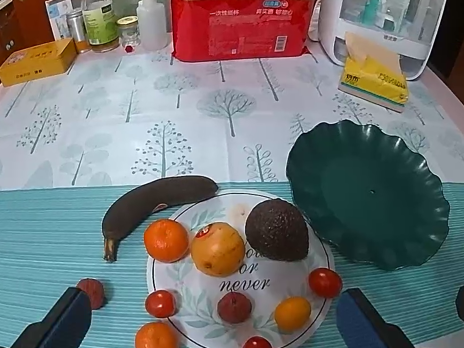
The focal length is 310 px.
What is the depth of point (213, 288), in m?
0.306
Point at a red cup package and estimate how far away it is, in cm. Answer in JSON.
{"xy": [235, 5], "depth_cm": 46.8}
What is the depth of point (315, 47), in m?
0.631
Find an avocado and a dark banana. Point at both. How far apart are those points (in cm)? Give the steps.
Avocado: at (276, 231), depth ≈ 29.2 cm
Dark banana: at (141, 202), depth ≈ 33.7 cm
Offset across the image ≈ 14.4 cm
Depth offset = 33.7 − 29.2 = 4.5 cm
Straight-line distance = √(offset across the image² + depth offset²) = √(14.4² + 4.5²) = 15.1 cm
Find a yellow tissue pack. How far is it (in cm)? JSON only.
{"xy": [371, 73], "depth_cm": 46.9}
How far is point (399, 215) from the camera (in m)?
0.346
